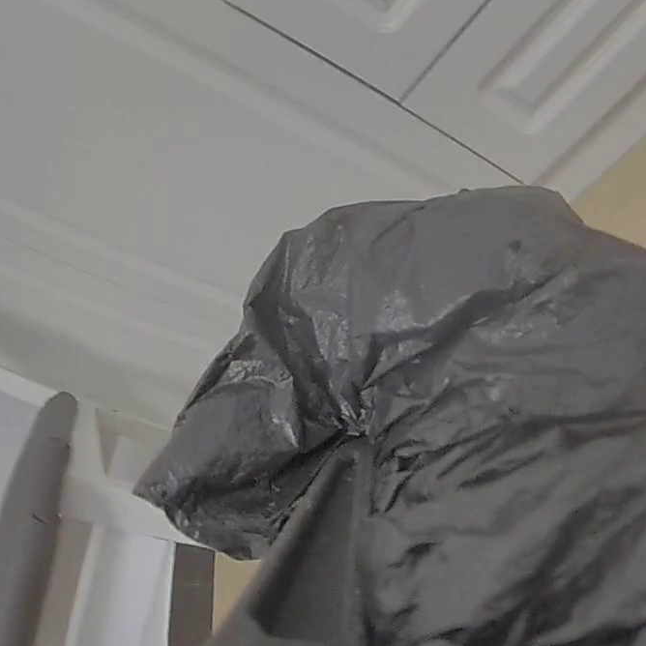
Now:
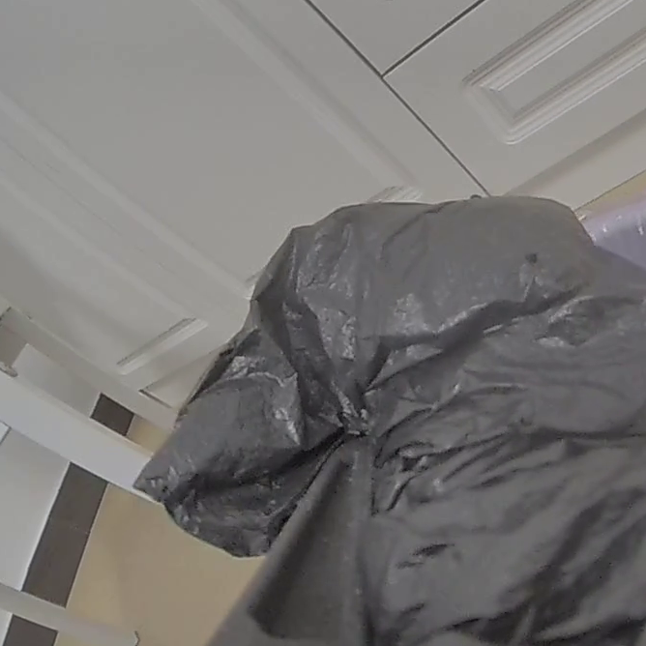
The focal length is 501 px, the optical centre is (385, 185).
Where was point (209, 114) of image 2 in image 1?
[240, 179]
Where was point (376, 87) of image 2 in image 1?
[396, 114]
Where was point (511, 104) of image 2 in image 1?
[526, 98]
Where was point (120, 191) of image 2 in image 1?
[168, 270]
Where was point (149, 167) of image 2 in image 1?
[192, 241]
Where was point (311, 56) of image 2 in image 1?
[328, 102]
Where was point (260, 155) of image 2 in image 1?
[298, 203]
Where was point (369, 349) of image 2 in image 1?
moved
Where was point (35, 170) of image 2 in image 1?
[78, 271]
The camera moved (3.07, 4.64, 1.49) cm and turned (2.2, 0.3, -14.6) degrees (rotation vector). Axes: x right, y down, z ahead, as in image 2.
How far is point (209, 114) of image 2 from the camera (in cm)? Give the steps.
Match in image 1: (240, 179)
Lens distortion: too large to triangulate
Depth ≈ 48.6 cm
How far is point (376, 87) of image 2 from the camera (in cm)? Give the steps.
Match in image 1: (396, 114)
Lens distortion: small
Corrected for the turn = (396, 114) rotated by (-2.2, -0.3, 14.6) degrees = (408, 138)
Parallax in y = 138 - 87 = 51 px
Pixels from centre = 138 - 185 = -47 px
Depth = (focal length · move down - pixels from centre · move ahead) / parallax = (501 · 4.64 - (-47) · 1.49) / 51 = (2324.64 - (-70.03)) / 51 = 2394.67 / 51 = 47.0 cm
